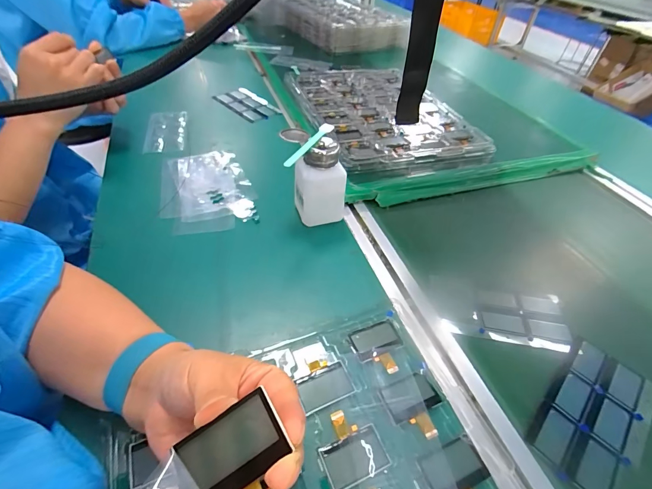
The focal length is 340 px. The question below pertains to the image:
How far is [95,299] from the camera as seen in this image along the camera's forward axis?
0.276 meters

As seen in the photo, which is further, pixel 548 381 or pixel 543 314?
pixel 543 314

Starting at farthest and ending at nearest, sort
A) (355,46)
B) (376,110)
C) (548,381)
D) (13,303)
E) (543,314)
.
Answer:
1. (355,46)
2. (376,110)
3. (543,314)
4. (548,381)
5. (13,303)

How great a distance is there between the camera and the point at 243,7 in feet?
0.359

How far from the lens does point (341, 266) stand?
0.390 metres

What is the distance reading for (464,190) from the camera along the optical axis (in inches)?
20.20

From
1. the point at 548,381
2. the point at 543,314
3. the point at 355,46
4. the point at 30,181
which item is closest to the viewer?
the point at 548,381

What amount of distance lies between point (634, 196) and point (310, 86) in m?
0.591

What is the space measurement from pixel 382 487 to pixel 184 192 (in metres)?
0.402

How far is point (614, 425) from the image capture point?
287mm

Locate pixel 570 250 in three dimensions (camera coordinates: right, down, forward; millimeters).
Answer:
(325, 7, 453)

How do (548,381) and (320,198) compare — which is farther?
(320,198)

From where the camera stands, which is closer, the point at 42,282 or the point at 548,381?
the point at 42,282

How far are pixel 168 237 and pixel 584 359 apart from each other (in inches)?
17.88

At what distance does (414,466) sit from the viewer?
0.813 ft

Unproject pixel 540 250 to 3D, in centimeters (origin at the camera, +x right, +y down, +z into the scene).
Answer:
(28.6, 0.8, 45.7)

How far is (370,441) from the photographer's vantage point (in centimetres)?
25.9

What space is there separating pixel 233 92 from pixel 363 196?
40.9 cm

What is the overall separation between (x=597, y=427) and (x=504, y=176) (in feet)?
1.205

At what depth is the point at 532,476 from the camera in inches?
9.88

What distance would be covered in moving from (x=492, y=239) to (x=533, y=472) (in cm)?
29.1

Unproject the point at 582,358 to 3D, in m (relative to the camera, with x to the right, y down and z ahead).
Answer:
(0.245, 0.109, 0.326)

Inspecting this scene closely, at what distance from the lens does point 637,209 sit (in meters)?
0.521
